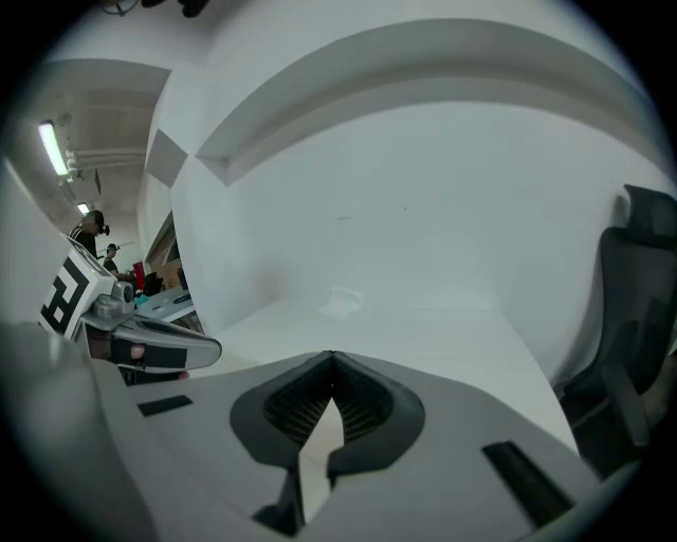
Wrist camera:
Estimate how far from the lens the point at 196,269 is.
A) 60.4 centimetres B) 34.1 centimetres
A)

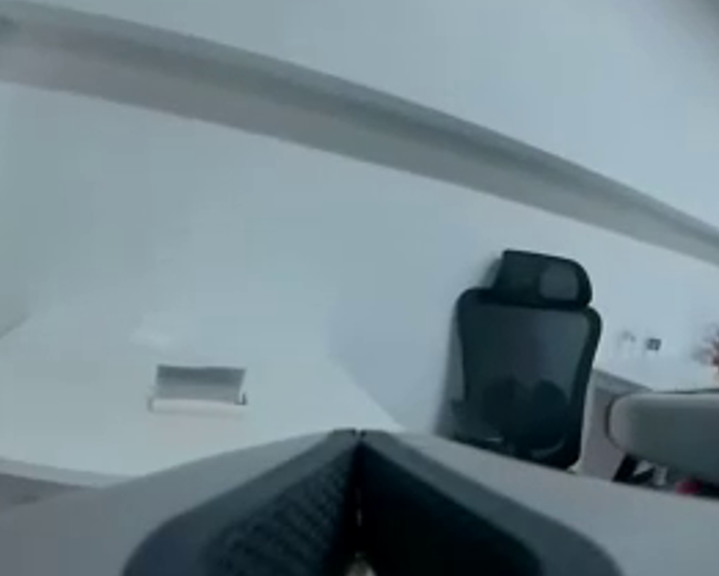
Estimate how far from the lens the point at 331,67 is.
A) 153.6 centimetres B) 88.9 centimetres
B)

